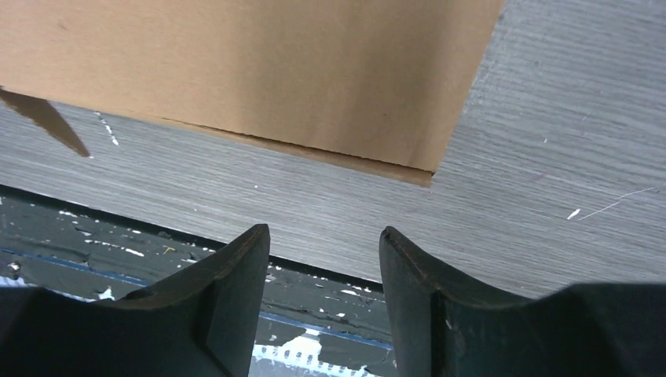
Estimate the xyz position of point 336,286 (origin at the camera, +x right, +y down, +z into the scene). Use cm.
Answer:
(0.6, 7.2, 26.3)

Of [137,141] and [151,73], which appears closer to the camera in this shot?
[151,73]

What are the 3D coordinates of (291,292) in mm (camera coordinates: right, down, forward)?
(-30, 81, 275)

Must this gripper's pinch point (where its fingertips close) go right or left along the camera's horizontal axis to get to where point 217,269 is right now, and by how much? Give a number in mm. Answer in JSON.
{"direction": "left", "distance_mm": 28}

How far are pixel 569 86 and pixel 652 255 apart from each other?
13.0 cm

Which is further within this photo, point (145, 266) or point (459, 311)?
point (145, 266)

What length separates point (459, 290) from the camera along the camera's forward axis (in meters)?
0.08

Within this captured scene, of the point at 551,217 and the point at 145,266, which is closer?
the point at 551,217

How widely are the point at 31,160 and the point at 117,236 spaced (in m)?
0.08

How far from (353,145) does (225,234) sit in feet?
0.52

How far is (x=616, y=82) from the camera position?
159 mm

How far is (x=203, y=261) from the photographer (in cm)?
10.1

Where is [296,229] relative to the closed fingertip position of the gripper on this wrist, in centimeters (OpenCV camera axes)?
(-2.0, 0.8, 9.0)

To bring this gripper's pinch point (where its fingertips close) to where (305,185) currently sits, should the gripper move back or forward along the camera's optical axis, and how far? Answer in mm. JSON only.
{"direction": "forward", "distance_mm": 69}

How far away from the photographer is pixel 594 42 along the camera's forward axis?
0.15 meters

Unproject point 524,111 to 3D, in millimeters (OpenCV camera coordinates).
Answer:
(100, -42, 173)

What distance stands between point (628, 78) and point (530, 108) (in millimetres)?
42

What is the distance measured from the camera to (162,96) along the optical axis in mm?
130

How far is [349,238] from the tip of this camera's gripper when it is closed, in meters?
0.09

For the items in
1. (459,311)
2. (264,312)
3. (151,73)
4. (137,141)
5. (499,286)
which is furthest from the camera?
(264,312)

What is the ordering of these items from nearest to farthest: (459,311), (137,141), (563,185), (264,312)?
(459,311) < (563,185) < (137,141) < (264,312)

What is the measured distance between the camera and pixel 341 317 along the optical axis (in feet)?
0.93

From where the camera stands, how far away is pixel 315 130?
12.8cm

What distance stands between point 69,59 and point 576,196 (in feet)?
0.84

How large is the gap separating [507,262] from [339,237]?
11.4 cm

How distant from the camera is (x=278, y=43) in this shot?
0.377ft

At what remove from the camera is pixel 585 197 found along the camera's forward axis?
19.3cm
